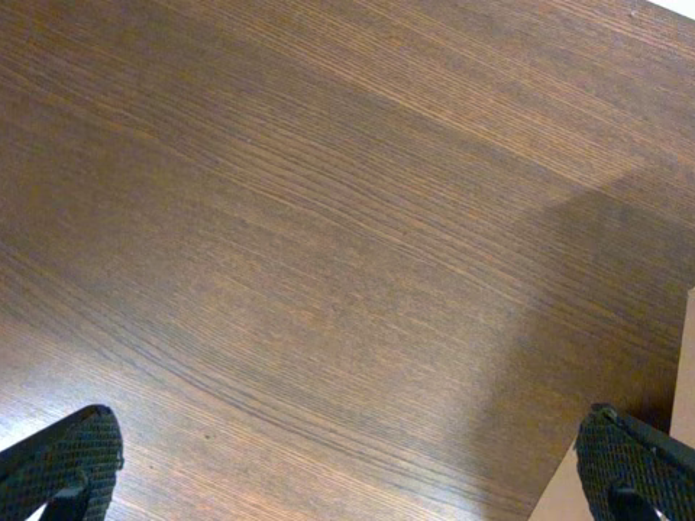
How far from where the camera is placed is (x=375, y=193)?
1.192 ft

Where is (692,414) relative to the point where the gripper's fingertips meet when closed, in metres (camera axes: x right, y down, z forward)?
(0.199, 0.055, 0.171)

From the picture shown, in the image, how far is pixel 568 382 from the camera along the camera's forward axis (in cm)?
35.9

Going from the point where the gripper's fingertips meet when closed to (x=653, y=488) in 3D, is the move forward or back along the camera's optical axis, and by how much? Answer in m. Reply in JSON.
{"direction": "back", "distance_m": 0.024}

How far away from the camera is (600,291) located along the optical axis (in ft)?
1.179

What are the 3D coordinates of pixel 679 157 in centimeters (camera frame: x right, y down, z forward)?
(25.8, -8.1, 35.8)

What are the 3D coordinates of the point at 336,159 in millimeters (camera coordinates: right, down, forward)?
(-8, -78, 364)

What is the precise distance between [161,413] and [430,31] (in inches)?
14.33

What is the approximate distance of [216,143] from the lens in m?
0.366

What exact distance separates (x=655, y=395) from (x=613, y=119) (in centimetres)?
21.7

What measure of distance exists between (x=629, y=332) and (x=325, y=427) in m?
0.247

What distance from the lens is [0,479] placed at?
6.5cm

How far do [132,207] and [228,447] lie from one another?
201 mm

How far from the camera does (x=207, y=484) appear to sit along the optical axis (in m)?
0.366

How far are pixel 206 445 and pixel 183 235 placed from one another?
0.539 ft

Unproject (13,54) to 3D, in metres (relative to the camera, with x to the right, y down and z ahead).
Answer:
(-0.263, -0.162, 0.371)

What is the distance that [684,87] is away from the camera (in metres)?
0.358

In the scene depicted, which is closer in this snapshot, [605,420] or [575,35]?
[605,420]

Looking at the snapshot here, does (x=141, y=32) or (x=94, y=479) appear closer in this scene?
(x=94, y=479)

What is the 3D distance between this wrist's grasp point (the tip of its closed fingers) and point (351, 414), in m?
0.281

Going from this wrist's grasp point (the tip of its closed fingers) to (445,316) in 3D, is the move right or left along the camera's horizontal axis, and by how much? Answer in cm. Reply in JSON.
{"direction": "right", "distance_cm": 7.5}

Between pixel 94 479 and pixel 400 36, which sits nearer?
pixel 94 479

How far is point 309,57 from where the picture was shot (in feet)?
1.198

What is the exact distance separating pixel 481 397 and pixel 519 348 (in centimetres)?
4.8

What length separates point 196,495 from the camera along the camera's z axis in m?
0.366
